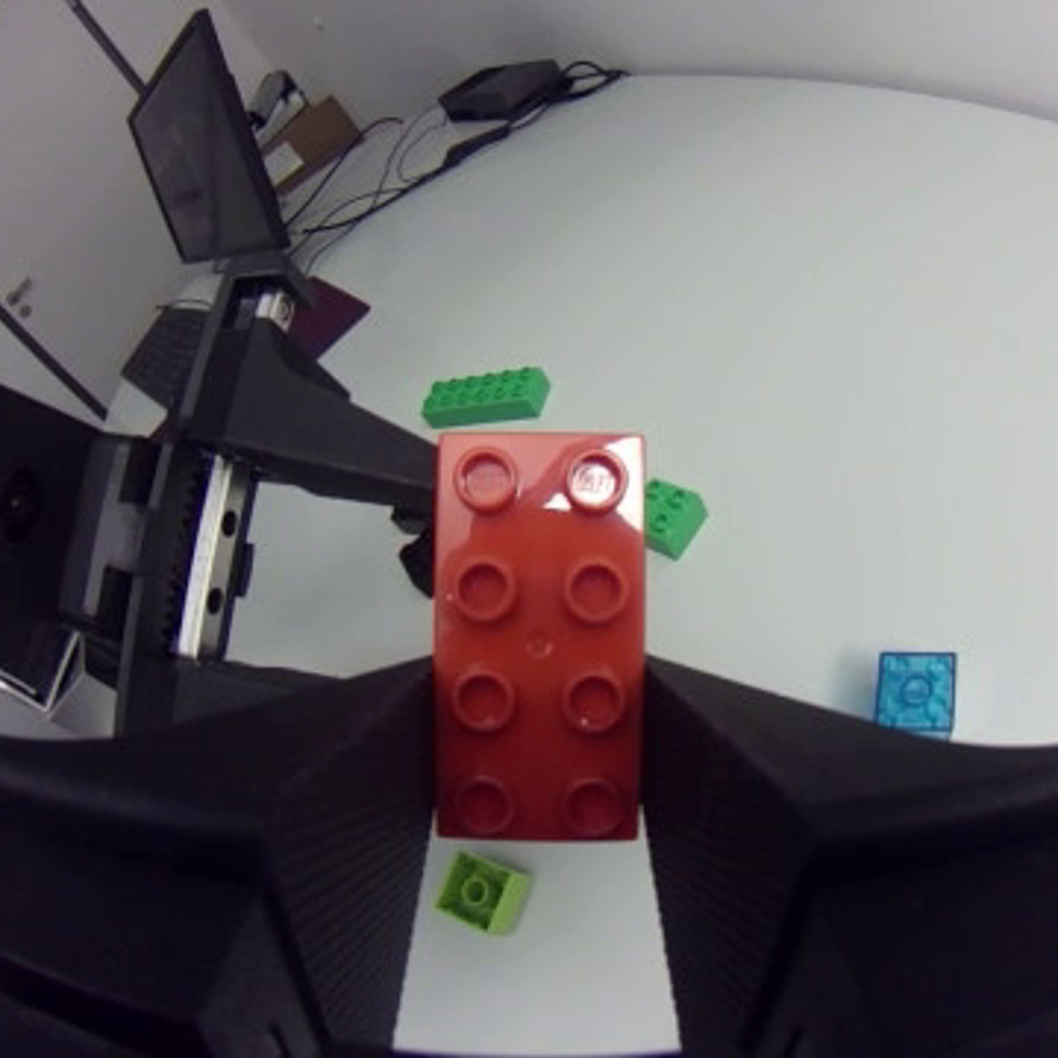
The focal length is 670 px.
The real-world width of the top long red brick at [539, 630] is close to 31 millimeters.
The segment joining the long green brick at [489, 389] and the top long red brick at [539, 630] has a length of 387 millimeters.
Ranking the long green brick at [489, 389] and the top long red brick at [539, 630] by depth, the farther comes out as the long green brick.
